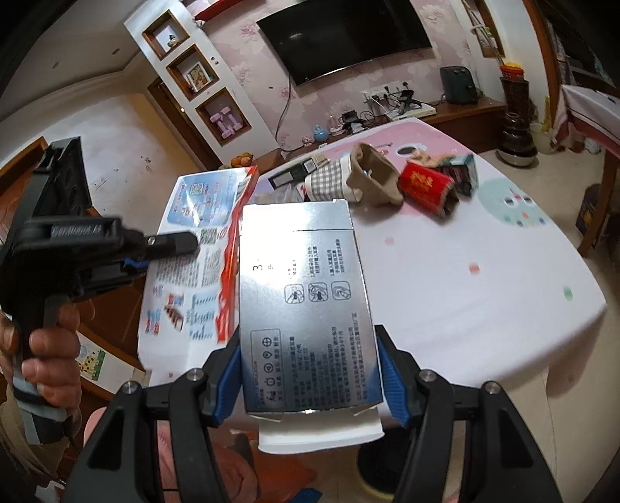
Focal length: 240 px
Operator: Checking: how far is pixel column 219, row 135 from my camera right now? Answer in cm.
Robot: 149.4
Operator: How far away from the viewer does pixel column 184, row 382 sit? Answer in cm.
Robot: 6.7
Operator: Depth comparison between pixel column 282, row 387 and pixel column 288, row 254: which is farther?
Robot: pixel column 288, row 254
Operator: pixel column 419, row 150 vs pixel column 332, row 420, which is further away
Robot: pixel column 419, row 150
Operator: distance from pixel column 184, row 382 to pixel column 419, row 150? Answer in cm.
Robot: 37.9
Operator: Let me know the depth of pixel column 345, row 324. Answer in cm.
Robot: 10.2
